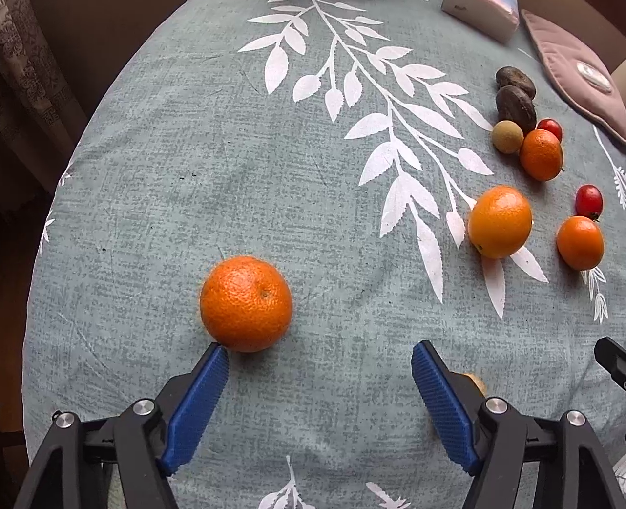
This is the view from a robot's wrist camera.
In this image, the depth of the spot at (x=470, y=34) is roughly 23.1 centimetres.
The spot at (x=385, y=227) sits 15.8 centimetres from the camera.
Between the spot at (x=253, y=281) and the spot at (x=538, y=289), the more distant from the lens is the spot at (x=538, y=289).
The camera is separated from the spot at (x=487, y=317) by 14.9 centimetres.
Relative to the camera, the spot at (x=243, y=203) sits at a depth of 15.9 centimetres.
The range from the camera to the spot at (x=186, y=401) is 7.6 centimetres.
